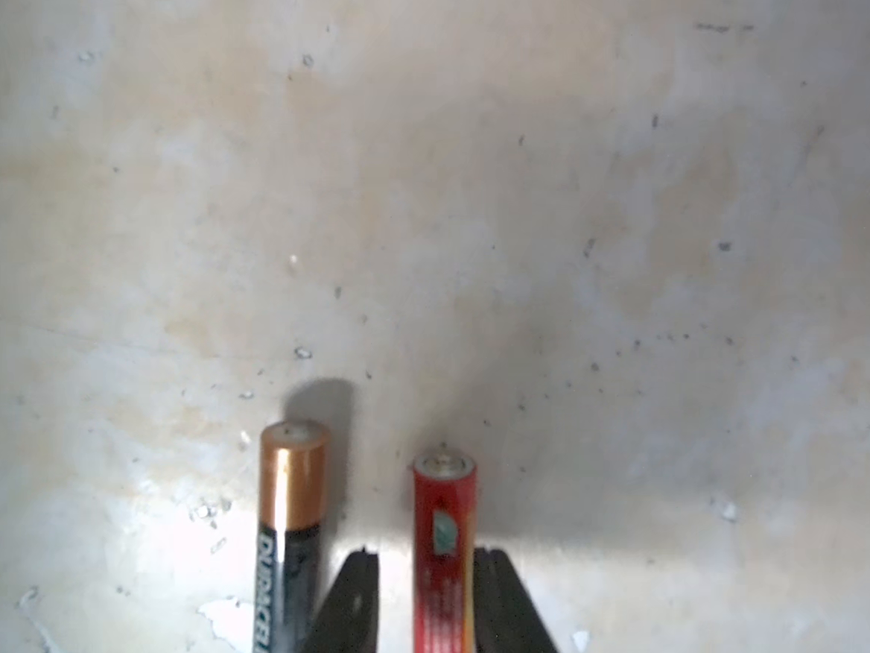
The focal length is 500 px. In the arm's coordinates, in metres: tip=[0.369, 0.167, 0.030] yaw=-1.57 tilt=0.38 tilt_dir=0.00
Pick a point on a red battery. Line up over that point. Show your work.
Red battery: pixel (445, 473)
Spot straight below the gripper: (426, 582)
Offset right in the image ≈ 0.004 m
Offset up in the image ≈ 0.018 m
Image right, in the arm's axes = (cos(yaw), sin(yaw)) = (cos(-1.57), sin(-1.57)) = (0.001, -1.000)
Image up, in the arm's axes = (-sin(yaw), cos(yaw)) = (1.000, 0.001)
Move = offset right · image right + offset up · image up = 0.004 · (0.001, -1.000) + 0.018 · (1.000, 0.001) = (0.018, -0.004) m
Goal = tip + move = (0.369, 0.167) + (0.018, -0.004) = (0.387, 0.163) m
Length of the move = √(0.018² + (-0.004)²) = 0.018 m
Lined up before moving (within 0.02 m)? 0.018 < 0.02, so yes
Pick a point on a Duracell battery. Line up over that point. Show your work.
Duracell battery: pixel (296, 439)
Spot straight below the gripper: (426, 582)
Offset right in the image ≈ -0.025 m
Offset up in the image ≈ 0.025 m
Image right, in the arm's axes = (cos(yaw), sin(yaw)) = (cos(-1.57), sin(-1.57)) = (0.001, -1.000)
Image up, in the arm's axes = (-sin(yaw), cos(yaw)) = (1.000, 0.001)
Move = offset right · image right + offset up · image up = -0.025 · (0.001, -1.000) + 0.025 · (1.000, 0.001) = (0.025, 0.025) m
Goal = tip + move = (0.369, 0.167) + (0.025, 0.025) = (0.394, 0.192) m
Length of the move = √(0.025² + 0.025²) = 0.035 m
Lined up before moving (within 0.02 m)? 0.035 ≥ 0.02, so no
